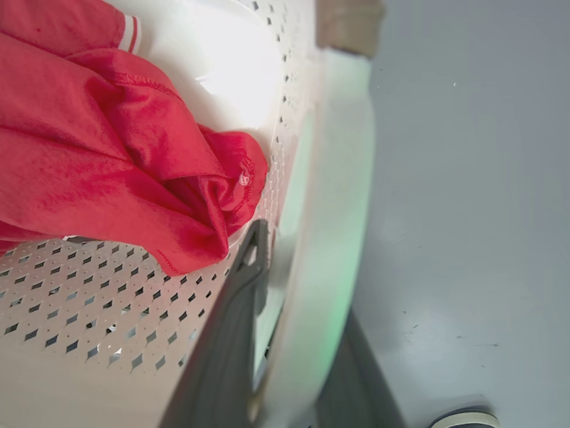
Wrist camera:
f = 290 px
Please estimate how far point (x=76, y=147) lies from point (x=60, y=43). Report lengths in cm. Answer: About 7.4 centimetres.
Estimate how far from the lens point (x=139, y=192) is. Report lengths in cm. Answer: About 18.1 centimetres.
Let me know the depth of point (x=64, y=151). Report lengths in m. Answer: About 0.163 metres.
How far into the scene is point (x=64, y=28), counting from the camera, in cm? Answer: About 17.9 centimetres.
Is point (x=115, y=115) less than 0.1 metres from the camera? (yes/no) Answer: No.
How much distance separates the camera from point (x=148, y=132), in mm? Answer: About 187 millimetres.
